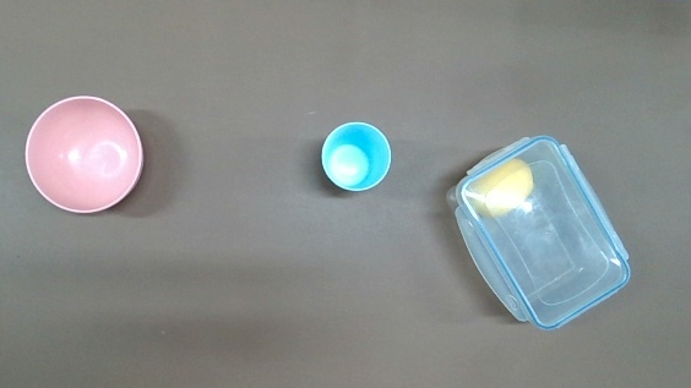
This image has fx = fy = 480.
Query: How wide must the gripper open to fit around the glossy pink bowl?
(1) 32.1 cm
(2) 20.5 cm
(3) 50.3 cm
(4) 13.1 cm
Result: 4
Query: The blue cup — depth?
(1) 59.9 cm
(2) 86.7 cm
Result: 1
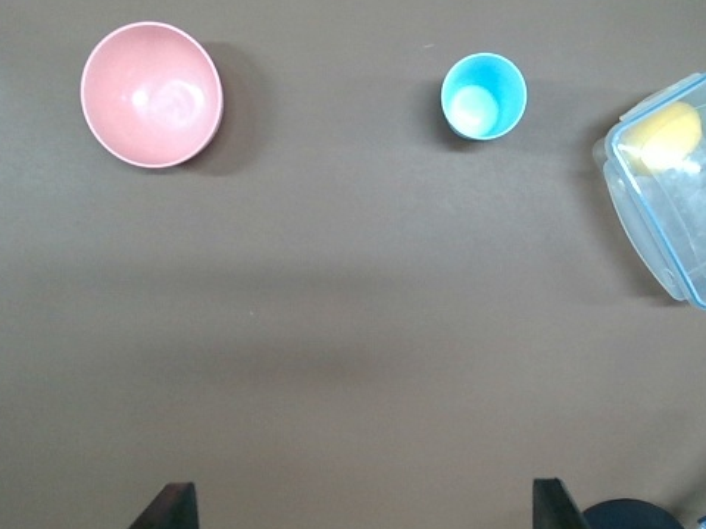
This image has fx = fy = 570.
Query: The blue cup — depth?
(1) 219.4 cm
(2) 112.5 cm
(3) 57.7 cm
(4) 29.6 cm
Result: 3
